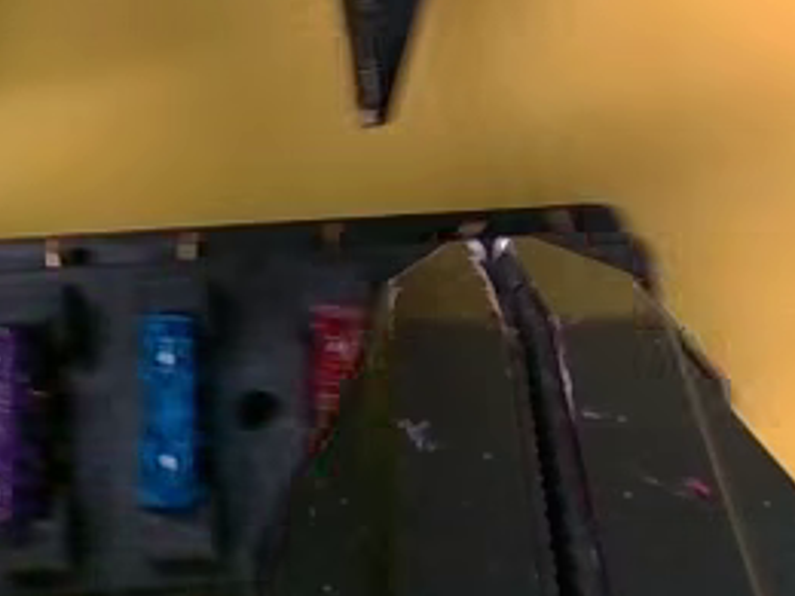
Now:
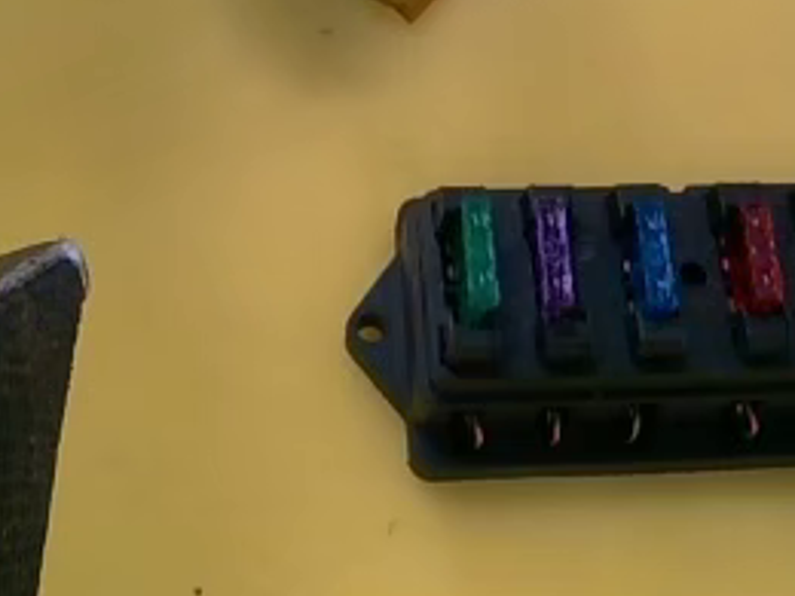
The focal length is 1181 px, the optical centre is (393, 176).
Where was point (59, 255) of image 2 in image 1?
on the gripper
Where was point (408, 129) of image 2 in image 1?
out of view
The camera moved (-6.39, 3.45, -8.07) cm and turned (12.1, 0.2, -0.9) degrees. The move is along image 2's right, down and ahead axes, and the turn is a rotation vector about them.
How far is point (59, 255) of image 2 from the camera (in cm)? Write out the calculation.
In image 1: it moves with the camera, so can't triangulate
Estimated depth ≈ 10.1 cm
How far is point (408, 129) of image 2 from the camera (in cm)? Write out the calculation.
In image 1: out of view, so can't triangulate
Estimated depth ≈ 23.7 cm
